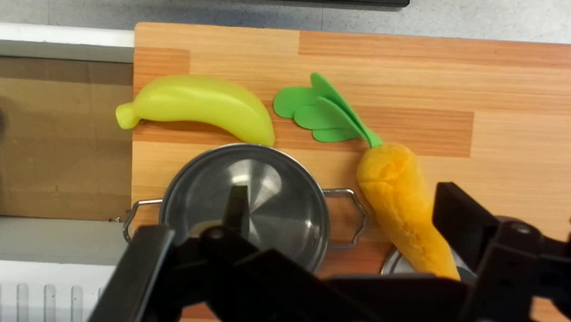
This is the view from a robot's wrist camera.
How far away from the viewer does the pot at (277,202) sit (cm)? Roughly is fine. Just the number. 21
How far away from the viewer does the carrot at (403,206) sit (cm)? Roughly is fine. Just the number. 20
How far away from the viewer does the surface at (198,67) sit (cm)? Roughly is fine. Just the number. 23
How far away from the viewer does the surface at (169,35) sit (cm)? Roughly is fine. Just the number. 23
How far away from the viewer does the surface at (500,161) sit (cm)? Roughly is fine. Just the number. 24
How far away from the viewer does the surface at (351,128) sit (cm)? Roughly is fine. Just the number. 24
